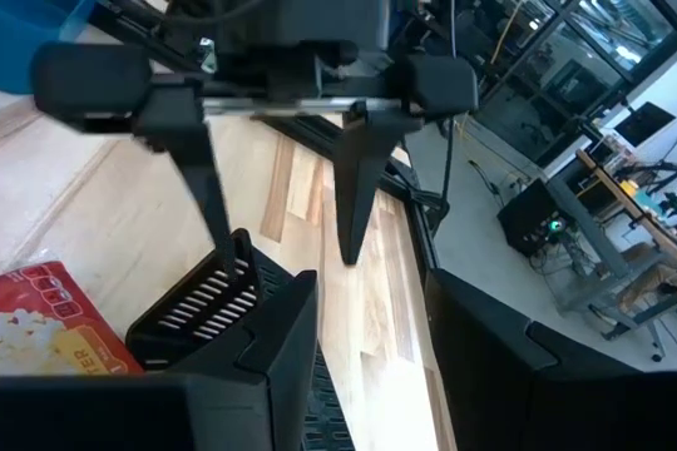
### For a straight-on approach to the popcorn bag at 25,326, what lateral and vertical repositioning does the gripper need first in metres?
left 0.169 meters / down 0.062 meters

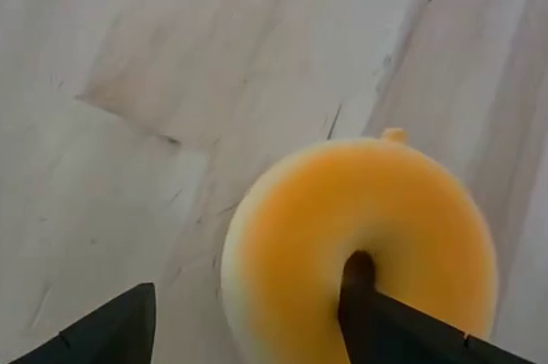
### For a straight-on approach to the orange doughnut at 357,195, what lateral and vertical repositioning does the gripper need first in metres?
right 0.029 meters / up 0.024 meters

